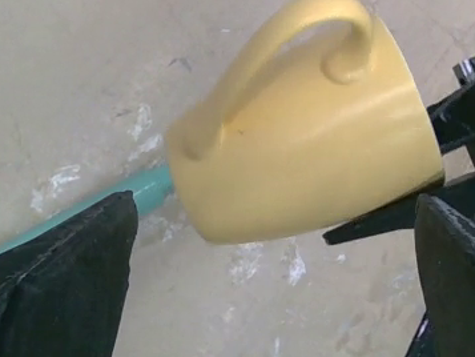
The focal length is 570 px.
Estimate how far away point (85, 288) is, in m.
0.11
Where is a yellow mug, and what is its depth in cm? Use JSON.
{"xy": [306, 143], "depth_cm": 21.2}
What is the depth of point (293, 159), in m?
0.21
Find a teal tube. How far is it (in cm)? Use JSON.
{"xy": [149, 185], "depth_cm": 43.8}
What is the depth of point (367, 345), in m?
0.53
